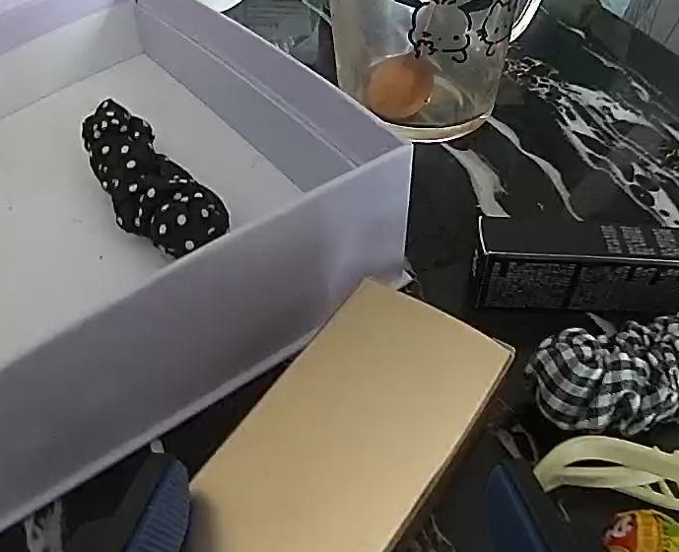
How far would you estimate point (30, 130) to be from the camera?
0.898 feet

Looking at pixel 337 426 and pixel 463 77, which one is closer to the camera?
pixel 337 426

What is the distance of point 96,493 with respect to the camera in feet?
0.517

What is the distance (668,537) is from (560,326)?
0.086m

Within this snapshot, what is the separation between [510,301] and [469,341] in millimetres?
56

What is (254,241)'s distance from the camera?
14.8cm

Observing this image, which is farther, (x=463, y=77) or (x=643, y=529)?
(x=463, y=77)

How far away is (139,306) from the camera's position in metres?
0.136

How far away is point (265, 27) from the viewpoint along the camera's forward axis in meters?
0.343

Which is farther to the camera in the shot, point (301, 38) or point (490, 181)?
point (301, 38)

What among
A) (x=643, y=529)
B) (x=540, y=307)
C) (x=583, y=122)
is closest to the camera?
(x=643, y=529)

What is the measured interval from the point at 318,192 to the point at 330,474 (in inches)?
2.73

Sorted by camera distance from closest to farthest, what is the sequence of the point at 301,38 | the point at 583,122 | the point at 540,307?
the point at 540,307
the point at 583,122
the point at 301,38

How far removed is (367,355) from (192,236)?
0.272 ft

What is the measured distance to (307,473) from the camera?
4.84 inches

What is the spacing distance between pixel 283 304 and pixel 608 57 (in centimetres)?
27.1

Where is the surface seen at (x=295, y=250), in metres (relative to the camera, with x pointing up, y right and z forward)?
(0.007, -0.012, 0.160)

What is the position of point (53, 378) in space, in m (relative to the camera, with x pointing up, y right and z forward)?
(-0.024, -0.068, 0.131)

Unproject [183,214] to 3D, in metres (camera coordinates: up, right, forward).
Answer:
(0.021, -0.051, 0.195)

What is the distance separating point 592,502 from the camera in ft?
0.504

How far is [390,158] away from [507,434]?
0.086 m

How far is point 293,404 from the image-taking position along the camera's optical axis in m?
0.133

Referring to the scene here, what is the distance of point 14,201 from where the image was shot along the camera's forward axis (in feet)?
0.781
